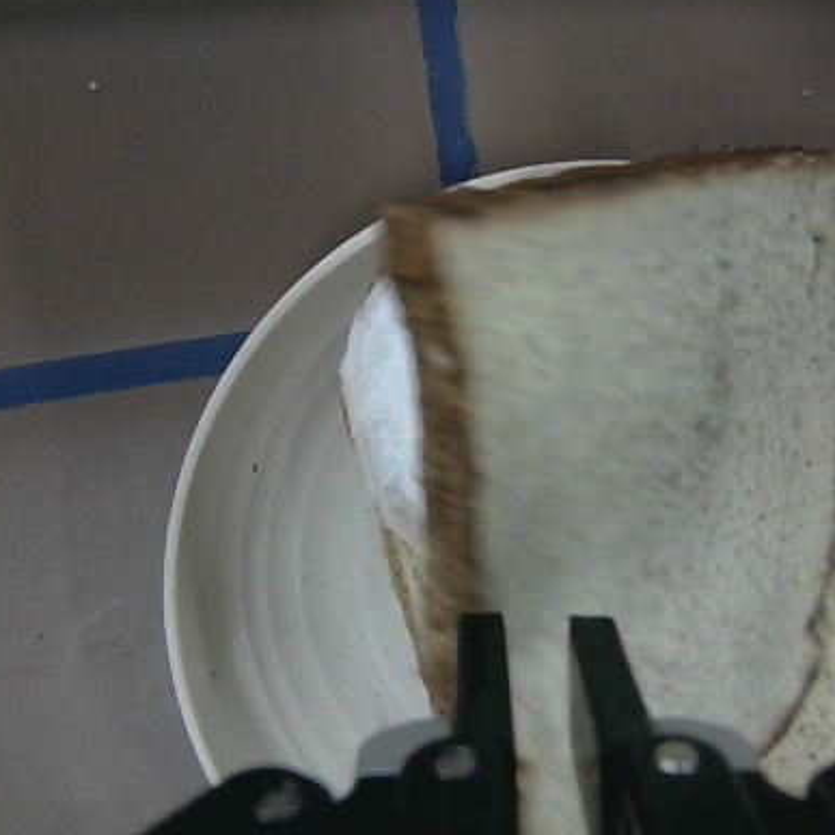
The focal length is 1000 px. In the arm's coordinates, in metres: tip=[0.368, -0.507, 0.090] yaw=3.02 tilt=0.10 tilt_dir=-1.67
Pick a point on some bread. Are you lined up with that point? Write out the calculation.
Bread: at (626, 329)
Going straight down, the gripper lands at: (524, 617)
Offset right in the picture ≈ 0.020 m
Offset up in the picture ≈ 0.055 m
Picture right, in the arm's axes = (cos(yaw), sin(yaw)) = (cos(3.02), sin(3.02)) = (-0.993, 0.121)
Picture up, in the arm's axes = (-sin(yaw), cos(yaw)) = (-0.121, -0.993)
Move = offset right × picture right + offset up × picture up = 0.020 × (-0.993, 0.121) + 0.055 × (-0.121, -0.993) = (-0.027, -0.052) m
Goal = tip + move = (0.368, -0.507) + (-0.027, -0.052) = (0.341, -0.559) m
Length of the move = √((-0.027)² + (-0.052)²) = 0.059 m
Lined up (within 0.02 m)? 0.059 ≥ 0.02, so no
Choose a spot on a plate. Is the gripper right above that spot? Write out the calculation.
Plate: at (292, 656)
Going straight down, the gripper lands at: (524, 617)
Offset right in the picture ≈ -0.055 m
Offset up in the picture ≈ -0.026 m
Picture right, in the arm's axes = (cos(yaw), sin(yaw)) = (cos(3.02), sin(3.02)) = (-0.993, 0.121)
Picture up, in the arm's axes = (-sin(yaw), cos(yaw)) = (-0.121, -0.993)
Move = offset right × picture right + offset up × picture up = -0.055 × (-0.993, 0.121) + (-0.026) × (-0.121, -0.993) = (0.058, 0.019) m
Goal = tip + move = (0.368, -0.507) + (0.058, 0.019) = (0.426, -0.488) m
Length of the move = √(0.058² + 0.019²) = 0.061 m
Lined up (within 0.02 m)? 0.061 ≥ 0.02, so no
